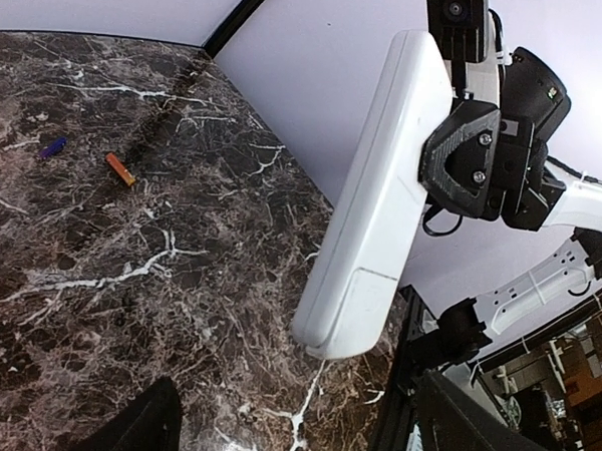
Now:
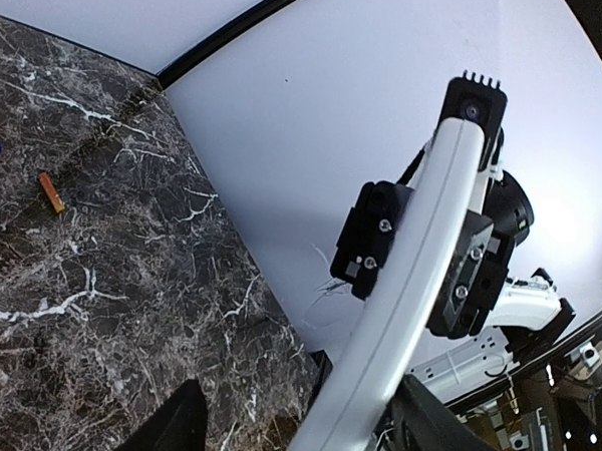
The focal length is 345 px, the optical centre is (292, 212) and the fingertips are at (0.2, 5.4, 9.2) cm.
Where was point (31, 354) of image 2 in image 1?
[120, 313]
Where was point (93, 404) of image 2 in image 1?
[183, 352]
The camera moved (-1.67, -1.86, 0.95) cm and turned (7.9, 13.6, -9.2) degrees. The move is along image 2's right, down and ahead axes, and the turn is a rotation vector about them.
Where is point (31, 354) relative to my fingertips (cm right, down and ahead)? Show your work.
In image 1: (120, 313)
Lens distortion: too large to triangulate
Estimated depth ≈ 19.1 cm
Right of the camera ≈ -19.5 cm
Down from the camera ≈ 10.6 cm
Offset = (right, down, depth) - fingertips = (-19.5, 10.6, 19.1) - (0.2, 5.4, 9.2) = (-19.7, 5.2, 9.9) cm
Between the fingers? no
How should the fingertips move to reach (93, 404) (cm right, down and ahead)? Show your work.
In image 1: (183, 352)
Lens distortion: too large to triangulate
Estimated depth ≈ 21.7 cm
Right of the camera ≈ -16.1 cm
Down from the camera ≈ 15.5 cm
Offset = (right, down, depth) - fingertips = (-16.1, 15.5, 21.7) - (0.2, 5.4, 9.2) = (-16.3, 10.1, 12.5) cm
Between the fingers? no
